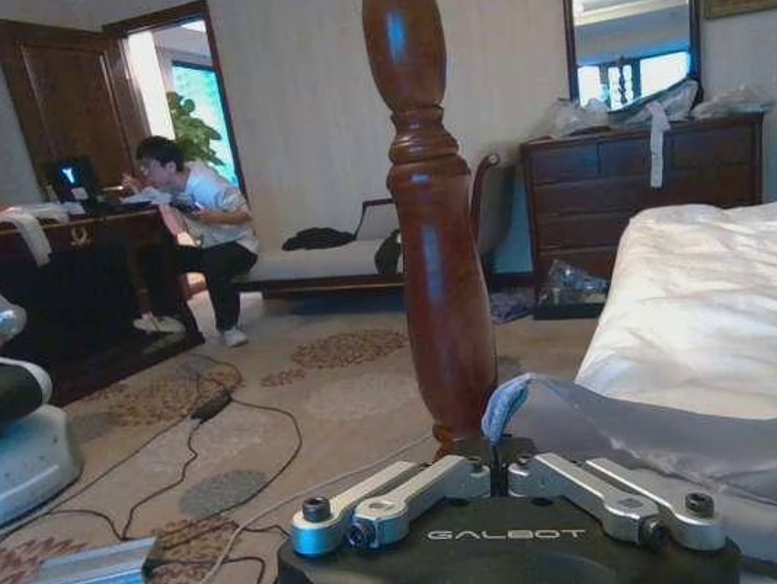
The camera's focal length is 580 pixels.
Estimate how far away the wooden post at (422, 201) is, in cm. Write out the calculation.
Physical size ≈ 7.8 cm
Edges: (396, 205), (468, 195)
Size in pixels = sqrt((468 - 396)^2 + (205 - 195)^2) = 73 px
Distance = focal length * physical size / size in pixels = 580 * 7.8 / 73 = 62.0 cm
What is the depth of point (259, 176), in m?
4.119
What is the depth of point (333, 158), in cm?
389.7
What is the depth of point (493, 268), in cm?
373.9
